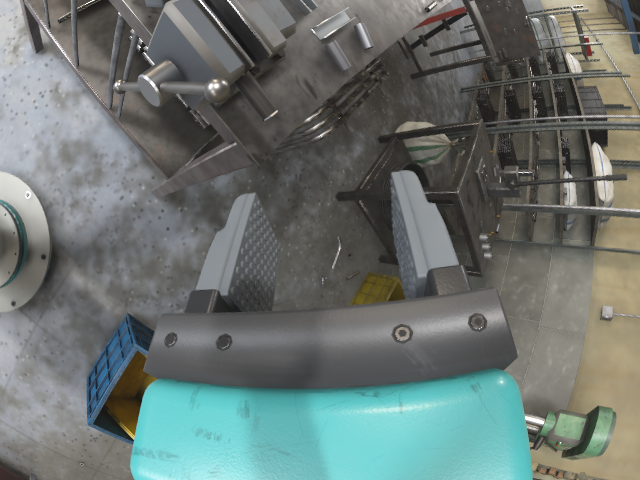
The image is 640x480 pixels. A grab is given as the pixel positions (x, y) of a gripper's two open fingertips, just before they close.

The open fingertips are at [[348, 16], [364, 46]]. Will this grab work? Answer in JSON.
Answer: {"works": false, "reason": "finger_hits_object"}

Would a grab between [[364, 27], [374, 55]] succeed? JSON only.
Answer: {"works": false, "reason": "misses"}

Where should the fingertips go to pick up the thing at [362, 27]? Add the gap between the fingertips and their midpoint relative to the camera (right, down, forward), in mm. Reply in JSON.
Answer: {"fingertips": [[354, 23], [366, 52]], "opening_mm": 75, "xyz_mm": [88, -442, 521]}

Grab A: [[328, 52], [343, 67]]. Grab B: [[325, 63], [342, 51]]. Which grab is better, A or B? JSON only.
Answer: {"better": "B", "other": "finger_hits_object"}

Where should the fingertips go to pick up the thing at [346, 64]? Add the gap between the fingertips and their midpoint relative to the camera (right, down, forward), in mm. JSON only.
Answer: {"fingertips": [[323, 41], [343, 75]], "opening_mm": 79, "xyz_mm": [26, -346, 475]}

